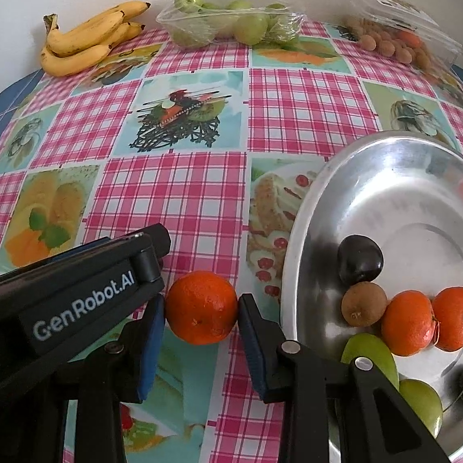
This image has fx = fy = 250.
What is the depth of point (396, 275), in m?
0.12
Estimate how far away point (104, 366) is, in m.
0.07
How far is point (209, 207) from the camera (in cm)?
16.8
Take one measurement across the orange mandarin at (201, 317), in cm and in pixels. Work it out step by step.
Real span ≈ 3.7 cm
Edges: (201, 270), (201, 345)
Span in the image = 345 − 270 = 75 px
